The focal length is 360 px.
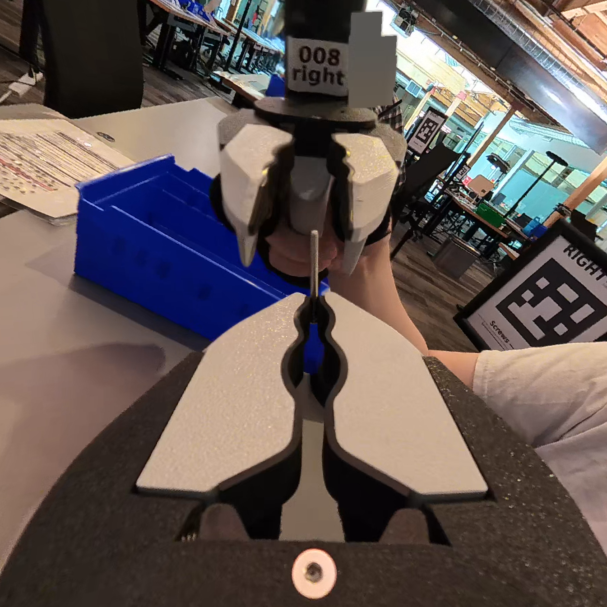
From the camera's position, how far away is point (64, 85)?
96.1 centimetres

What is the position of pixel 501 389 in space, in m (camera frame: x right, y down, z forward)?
(0.219, 0.097, 0.389)

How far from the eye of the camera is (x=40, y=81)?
2515 mm

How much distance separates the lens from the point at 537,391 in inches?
14.57

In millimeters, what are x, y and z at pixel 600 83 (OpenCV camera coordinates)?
(3916, -2881, 4778)

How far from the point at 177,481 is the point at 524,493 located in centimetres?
6.2

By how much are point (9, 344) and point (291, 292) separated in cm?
35.5

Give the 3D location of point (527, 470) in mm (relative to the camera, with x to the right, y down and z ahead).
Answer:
(42, 32, 65)

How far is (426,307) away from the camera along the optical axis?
121.77 inches

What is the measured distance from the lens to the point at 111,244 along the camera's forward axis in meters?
0.371

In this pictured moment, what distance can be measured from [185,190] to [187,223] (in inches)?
1.82

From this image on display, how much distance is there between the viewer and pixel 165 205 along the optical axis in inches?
21.48

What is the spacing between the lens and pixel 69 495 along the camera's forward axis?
62 millimetres

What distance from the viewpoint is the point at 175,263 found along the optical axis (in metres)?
0.371

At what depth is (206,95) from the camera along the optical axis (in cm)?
475.1
